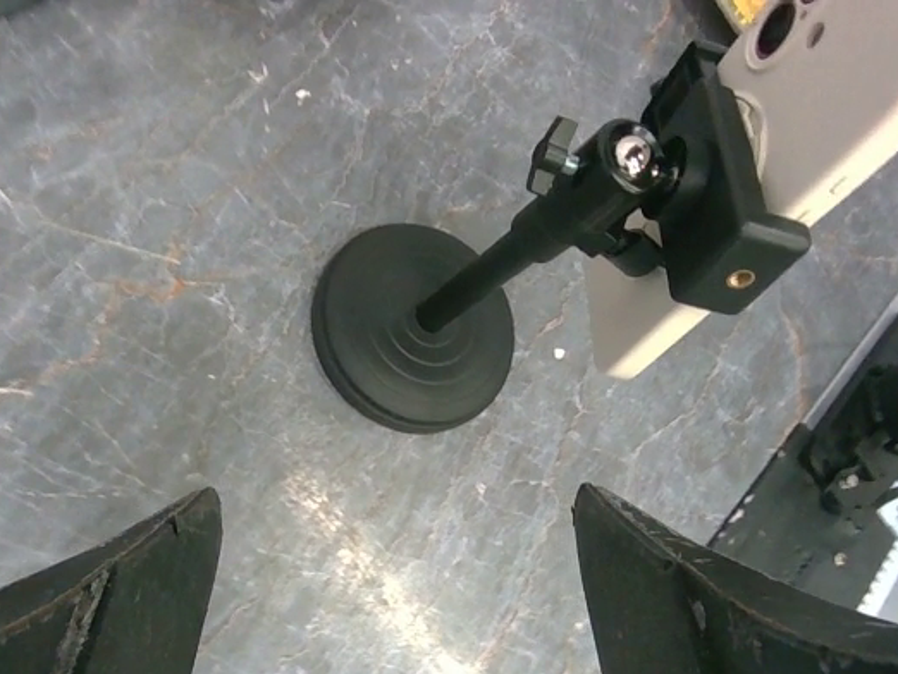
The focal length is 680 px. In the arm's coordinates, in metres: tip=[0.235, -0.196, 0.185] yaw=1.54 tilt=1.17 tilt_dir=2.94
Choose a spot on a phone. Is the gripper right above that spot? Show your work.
Phone: at (835, 81)
Going straight down, the gripper lands at: (261, 547)
Error right in the image ≈ 0.106 m
Error up in the image ≈ 0.107 m
Image right, in the arm's axes = (cos(yaw), sin(yaw)) = (cos(1.54), sin(1.54)) = (0.031, 1.000)
Image up, in the arm's axes = (-sin(yaw), cos(yaw)) = (-1.000, 0.031)
Move = error right × image right + error up × image up = 0.106 × (0.031, 1.000) + 0.107 × (-1.000, 0.031) = (-0.104, 0.109) m
New position = tip + move = (0.235, -0.196) + (-0.104, 0.109) = (0.131, -0.087) m
Length of the move = √((-0.104)² + 0.109²) = 0.151 m
Lined up (within 0.02 m)? 0.151 ≥ 0.02, so no
